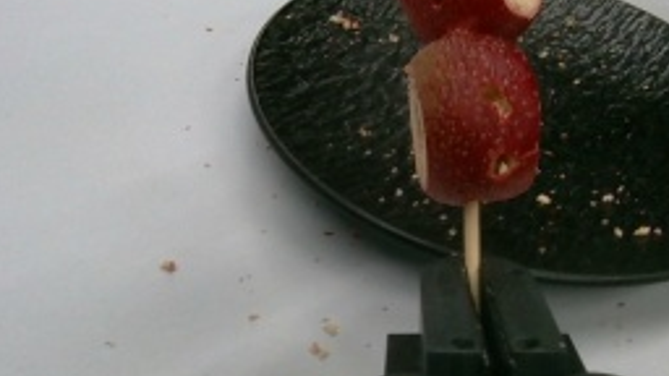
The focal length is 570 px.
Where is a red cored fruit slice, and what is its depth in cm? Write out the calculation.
Location: (471, 79)
Edges: (468, 32), (483, 201)
Apparent size = sqrt((483 - 468)^2 + (201 - 32)^2) = 170 px
Real size ≈ 2.6 cm
Depth = focal length * real size / apparent size = 570 * 2.6 / 170 = 8.7 cm
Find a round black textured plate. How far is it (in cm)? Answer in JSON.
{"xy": [654, 199], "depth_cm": 20.0}
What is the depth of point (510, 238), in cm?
17.2
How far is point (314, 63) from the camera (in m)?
0.222
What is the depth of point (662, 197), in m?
0.200
